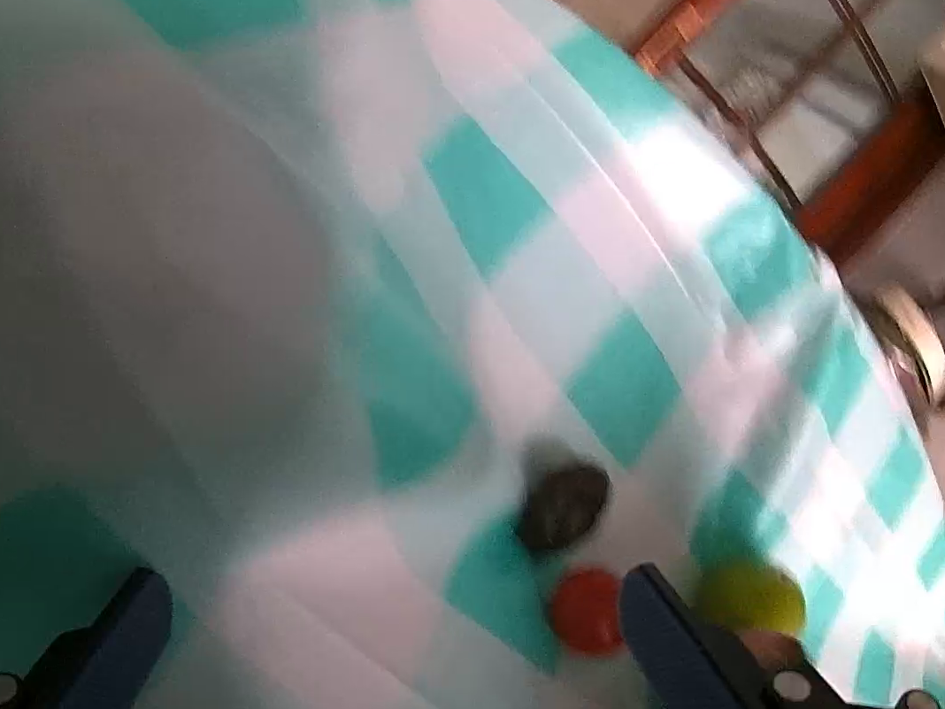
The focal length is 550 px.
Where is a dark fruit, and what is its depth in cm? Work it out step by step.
Position in the image: (564, 503)
Edge pixels: (548, 557), (578, 457)
Apparent size = sqrt((578 - 548)^2 + (557 - 457)^2) = 104 px
Actual size ≈ 4.0 cm
Depth = focal length * actual size / apparent size = 550 * 4.0 / 104 = 21.2 cm
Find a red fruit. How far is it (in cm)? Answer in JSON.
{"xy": [590, 608], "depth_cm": 17.5}
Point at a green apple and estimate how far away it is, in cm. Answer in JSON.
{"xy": [749, 594], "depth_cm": 21.1}
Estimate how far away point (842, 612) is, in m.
0.27
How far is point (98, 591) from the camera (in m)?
0.09
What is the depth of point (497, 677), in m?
0.16
